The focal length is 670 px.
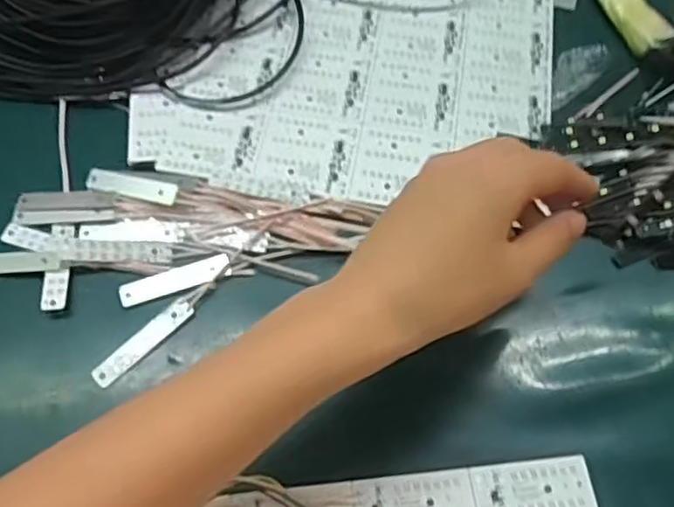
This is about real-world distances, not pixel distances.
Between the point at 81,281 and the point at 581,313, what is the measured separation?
27.4 centimetres

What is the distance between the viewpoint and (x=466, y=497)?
319 millimetres

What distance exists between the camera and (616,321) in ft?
1.202

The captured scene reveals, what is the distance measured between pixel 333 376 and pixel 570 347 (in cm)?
16.1

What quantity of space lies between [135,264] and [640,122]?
0.304 metres

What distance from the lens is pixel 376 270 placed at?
260 millimetres

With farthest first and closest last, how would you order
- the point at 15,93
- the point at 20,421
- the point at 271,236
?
1. the point at 15,93
2. the point at 271,236
3. the point at 20,421

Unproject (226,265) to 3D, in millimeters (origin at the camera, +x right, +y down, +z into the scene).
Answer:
(-61, 7, 369)

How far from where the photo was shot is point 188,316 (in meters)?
0.358

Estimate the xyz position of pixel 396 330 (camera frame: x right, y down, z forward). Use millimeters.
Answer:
(23, 29, 254)

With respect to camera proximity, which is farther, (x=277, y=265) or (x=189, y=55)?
(x=189, y=55)

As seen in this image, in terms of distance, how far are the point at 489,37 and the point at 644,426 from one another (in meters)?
0.264

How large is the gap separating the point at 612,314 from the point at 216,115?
0.258 metres

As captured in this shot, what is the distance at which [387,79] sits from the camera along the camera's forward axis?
42.9cm

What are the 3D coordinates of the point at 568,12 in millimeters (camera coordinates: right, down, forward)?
(163, -169, 471)

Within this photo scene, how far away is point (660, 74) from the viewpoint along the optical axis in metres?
0.439

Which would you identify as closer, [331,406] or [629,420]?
[629,420]

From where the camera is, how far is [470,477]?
32.3 centimetres

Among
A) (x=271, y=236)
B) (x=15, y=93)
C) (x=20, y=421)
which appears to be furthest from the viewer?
(x=15, y=93)

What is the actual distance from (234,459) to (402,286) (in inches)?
3.55

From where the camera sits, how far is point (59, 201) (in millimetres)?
387

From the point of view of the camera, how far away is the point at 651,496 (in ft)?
1.034
